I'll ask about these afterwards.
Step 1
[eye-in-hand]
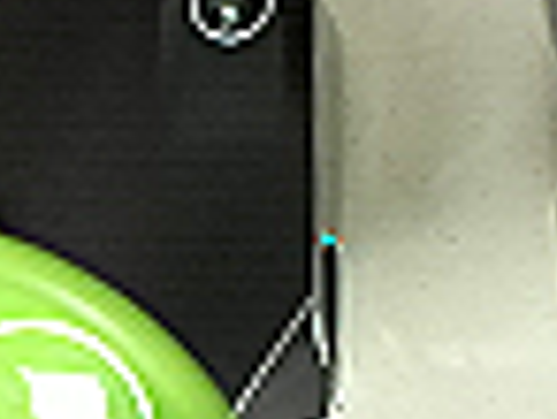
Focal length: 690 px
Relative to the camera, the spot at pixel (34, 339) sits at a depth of 5.5 inches.
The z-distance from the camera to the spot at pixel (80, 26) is 18.9 inches.
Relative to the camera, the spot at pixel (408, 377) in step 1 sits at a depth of 28.0 inches.
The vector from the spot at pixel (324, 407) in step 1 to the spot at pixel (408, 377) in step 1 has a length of 9.8 inches.
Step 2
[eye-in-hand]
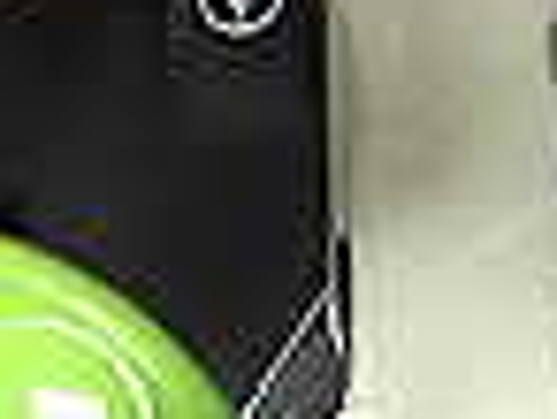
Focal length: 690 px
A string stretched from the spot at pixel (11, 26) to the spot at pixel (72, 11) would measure 1.9 inches.
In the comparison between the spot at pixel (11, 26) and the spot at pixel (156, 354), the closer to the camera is the spot at pixel (156, 354).
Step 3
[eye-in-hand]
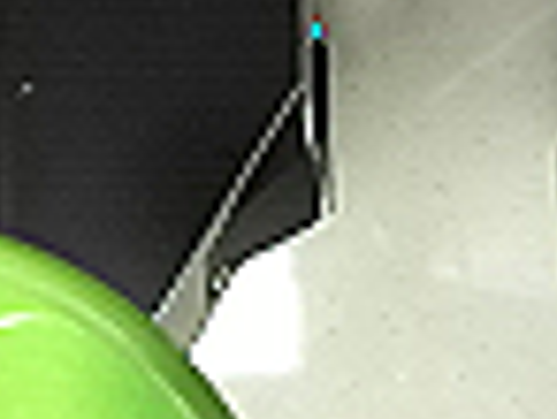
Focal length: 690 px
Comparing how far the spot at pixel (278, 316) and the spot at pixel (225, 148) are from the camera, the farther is the spot at pixel (278, 316).
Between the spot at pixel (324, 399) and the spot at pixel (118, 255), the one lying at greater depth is the spot at pixel (324, 399).
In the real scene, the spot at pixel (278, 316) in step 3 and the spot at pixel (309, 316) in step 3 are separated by 1.2 inches, point to point.
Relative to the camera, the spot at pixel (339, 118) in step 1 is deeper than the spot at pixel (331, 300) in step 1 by 11.1 inches.
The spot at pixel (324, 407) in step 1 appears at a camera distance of 19.0 inches.
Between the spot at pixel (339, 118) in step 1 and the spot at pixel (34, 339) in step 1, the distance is 24.8 inches.
